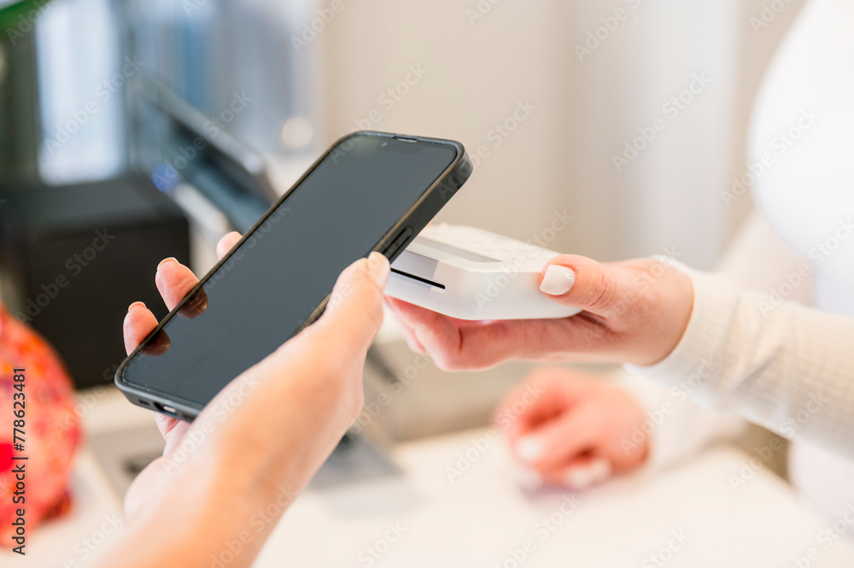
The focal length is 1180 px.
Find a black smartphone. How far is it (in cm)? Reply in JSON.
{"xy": [292, 265], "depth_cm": 41.8}
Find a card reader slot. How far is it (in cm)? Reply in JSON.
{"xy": [418, 278], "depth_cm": 43.8}
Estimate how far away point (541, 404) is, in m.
0.65
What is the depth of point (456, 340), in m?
0.48
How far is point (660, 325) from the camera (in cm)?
46.9
